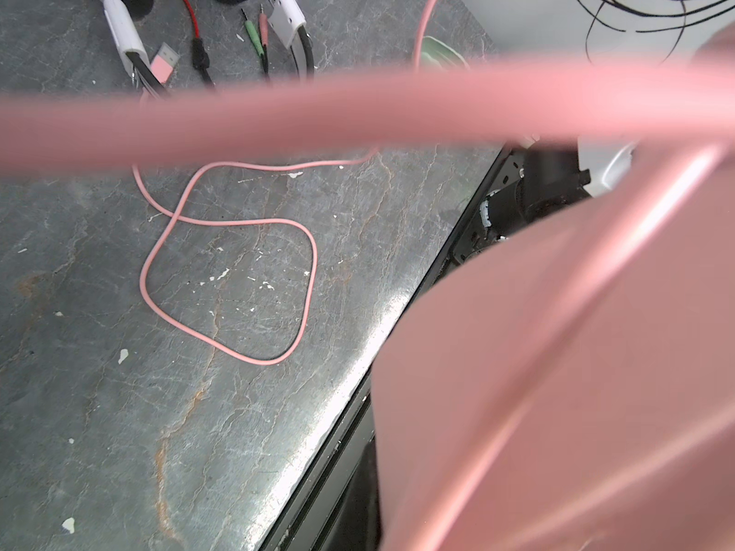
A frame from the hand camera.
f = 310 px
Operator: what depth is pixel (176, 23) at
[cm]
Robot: approx. 32.8 cm
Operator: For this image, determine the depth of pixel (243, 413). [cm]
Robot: approx. 29.4 cm
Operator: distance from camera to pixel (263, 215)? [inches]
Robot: approx. 12.9 in
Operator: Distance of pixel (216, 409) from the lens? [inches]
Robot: approx. 11.3 in
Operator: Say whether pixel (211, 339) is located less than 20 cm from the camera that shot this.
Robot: no
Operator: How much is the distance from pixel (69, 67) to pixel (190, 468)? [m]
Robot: approx. 0.344 m
